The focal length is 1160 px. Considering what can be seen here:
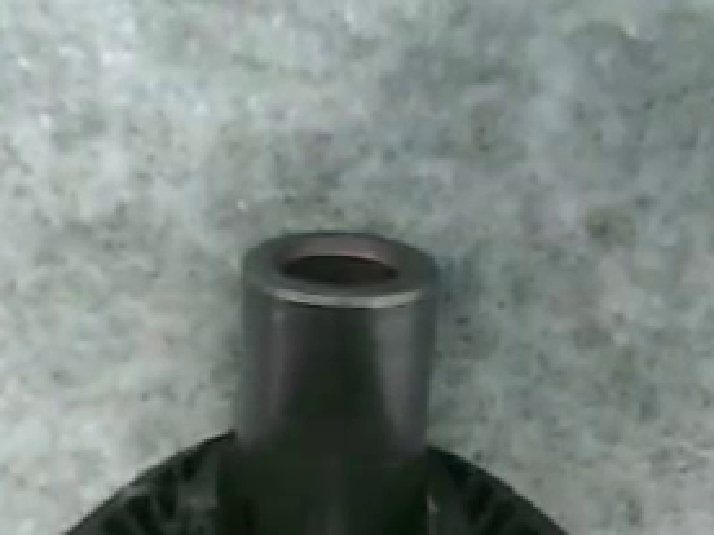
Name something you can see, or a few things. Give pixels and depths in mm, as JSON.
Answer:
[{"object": "sleeve", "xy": [337, 381], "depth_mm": 106}]

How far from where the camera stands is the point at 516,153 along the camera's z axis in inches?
4.69

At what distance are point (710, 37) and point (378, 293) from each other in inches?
1.70

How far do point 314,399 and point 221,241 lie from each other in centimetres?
2.4

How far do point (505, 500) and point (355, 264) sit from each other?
2.7cm

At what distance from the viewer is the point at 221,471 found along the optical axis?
0.116 metres

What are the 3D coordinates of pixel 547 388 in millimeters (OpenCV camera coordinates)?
(21, 13, 125)

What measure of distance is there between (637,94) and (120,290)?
58mm

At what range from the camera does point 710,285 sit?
0.122m

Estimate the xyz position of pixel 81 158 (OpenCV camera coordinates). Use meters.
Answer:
(-0.028, -0.011, 0.122)

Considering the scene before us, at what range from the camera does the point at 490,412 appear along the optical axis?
0.413 ft

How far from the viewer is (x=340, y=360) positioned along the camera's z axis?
105 mm

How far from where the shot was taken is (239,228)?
0.402 feet

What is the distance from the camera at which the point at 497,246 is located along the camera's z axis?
12.1cm

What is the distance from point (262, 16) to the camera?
0.385 ft
